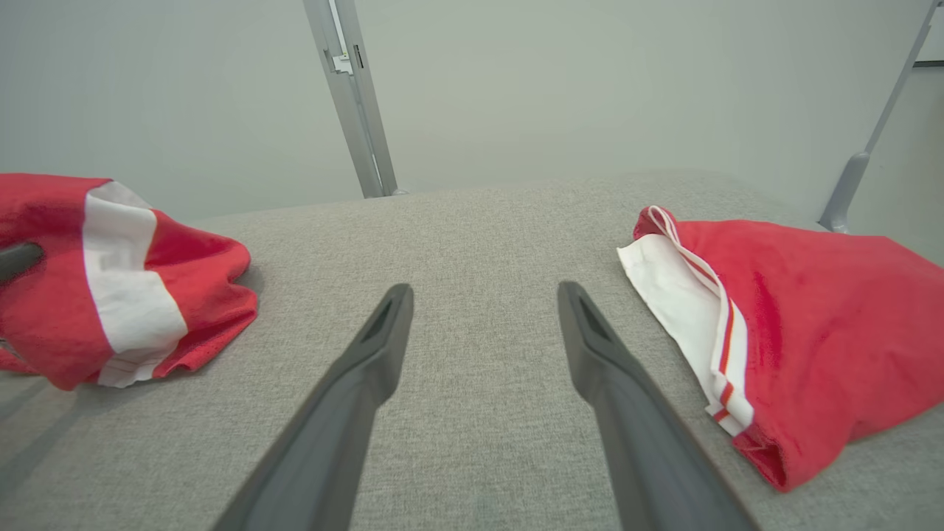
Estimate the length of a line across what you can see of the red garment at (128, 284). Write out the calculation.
Real size ≈ 12.1 cm
Opposite edges: (128, 190), (128, 384)
Apparent size = 384 − 190 = 194 px
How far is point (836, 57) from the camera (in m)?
0.612
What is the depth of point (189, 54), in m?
0.590
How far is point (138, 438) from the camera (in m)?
0.190
